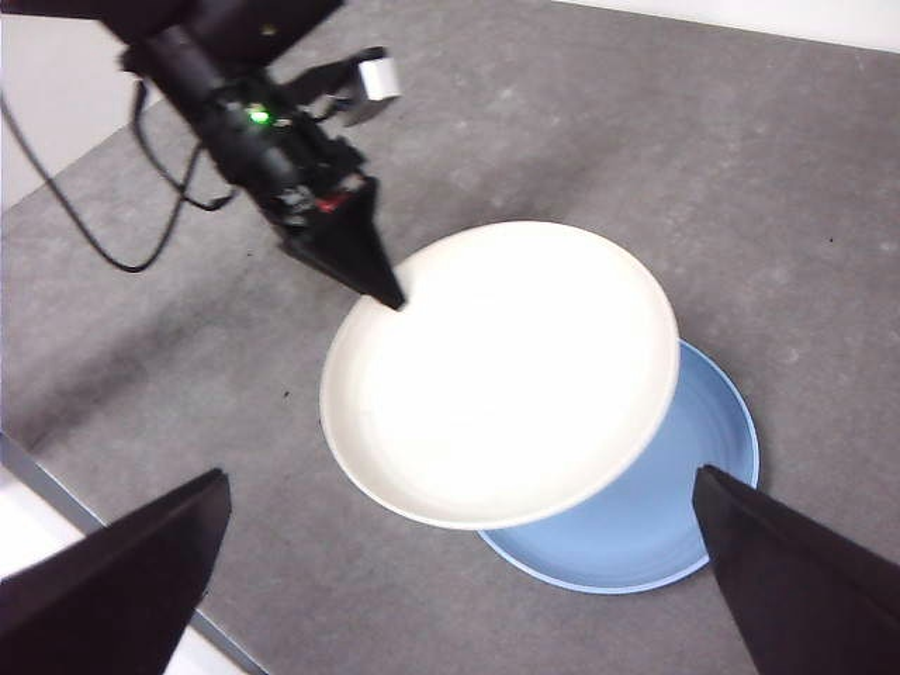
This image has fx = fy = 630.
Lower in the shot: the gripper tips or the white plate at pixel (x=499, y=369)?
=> the gripper tips
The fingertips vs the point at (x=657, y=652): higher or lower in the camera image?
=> higher
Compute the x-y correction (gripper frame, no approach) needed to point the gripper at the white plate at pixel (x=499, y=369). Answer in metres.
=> right: 0.022 m, down: 0.077 m
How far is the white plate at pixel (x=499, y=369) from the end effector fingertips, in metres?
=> 0.241 m
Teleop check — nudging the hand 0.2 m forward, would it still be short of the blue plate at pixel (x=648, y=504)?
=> yep
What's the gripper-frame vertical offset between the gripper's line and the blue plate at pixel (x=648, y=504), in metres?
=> down: 0.179 m
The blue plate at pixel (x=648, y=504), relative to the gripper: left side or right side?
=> right
